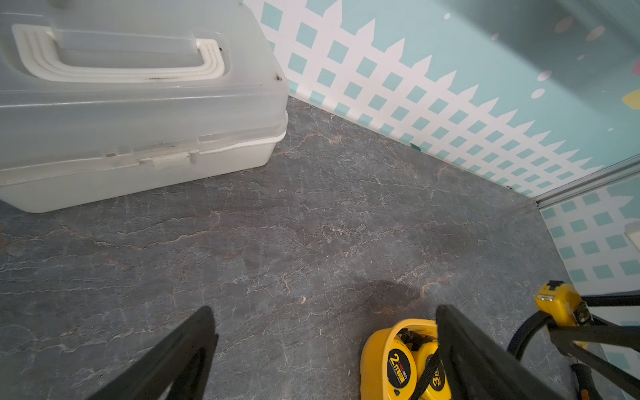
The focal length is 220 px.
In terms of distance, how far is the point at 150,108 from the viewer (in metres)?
0.178

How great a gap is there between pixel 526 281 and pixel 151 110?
685 millimetres

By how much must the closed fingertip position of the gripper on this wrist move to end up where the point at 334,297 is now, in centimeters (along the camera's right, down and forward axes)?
(1.4, 7.6, 19.7)

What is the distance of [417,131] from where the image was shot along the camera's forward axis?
0.528 m

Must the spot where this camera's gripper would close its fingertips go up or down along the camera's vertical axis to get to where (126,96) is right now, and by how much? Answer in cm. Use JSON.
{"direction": "up", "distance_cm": 11.8}

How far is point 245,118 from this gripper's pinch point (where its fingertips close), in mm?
200

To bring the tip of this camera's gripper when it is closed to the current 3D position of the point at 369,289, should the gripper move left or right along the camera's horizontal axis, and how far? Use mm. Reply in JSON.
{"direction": "right", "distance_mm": 65}

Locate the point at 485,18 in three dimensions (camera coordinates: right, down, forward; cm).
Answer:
(25.4, -25.8, 34.9)

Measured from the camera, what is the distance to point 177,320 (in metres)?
0.219

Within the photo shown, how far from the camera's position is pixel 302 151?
37.7 centimetres

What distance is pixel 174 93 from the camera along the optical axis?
0.593 ft

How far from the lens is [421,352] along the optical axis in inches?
10.94

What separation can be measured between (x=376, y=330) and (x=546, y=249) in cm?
57.2

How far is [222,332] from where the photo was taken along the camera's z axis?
22.9cm

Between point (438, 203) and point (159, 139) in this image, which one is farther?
point (438, 203)

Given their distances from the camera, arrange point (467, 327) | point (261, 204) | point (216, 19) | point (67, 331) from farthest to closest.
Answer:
point (261, 204)
point (216, 19)
point (67, 331)
point (467, 327)

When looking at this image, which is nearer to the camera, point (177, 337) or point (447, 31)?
point (177, 337)

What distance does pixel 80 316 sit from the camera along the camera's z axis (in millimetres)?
194

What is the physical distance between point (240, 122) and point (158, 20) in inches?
4.08

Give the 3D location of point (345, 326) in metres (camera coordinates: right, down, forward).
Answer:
(0.028, 0.156, 0.282)

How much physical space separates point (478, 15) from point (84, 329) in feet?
1.967

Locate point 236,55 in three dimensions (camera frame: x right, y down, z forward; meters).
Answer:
(-0.086, -0.129, 0.221)

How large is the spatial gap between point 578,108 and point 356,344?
62.3 centimetres

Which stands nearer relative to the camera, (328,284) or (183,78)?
(183,78)

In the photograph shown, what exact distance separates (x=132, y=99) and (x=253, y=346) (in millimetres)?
237

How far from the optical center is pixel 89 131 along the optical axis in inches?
6.56

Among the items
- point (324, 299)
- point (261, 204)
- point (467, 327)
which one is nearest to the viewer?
point (467, 327)
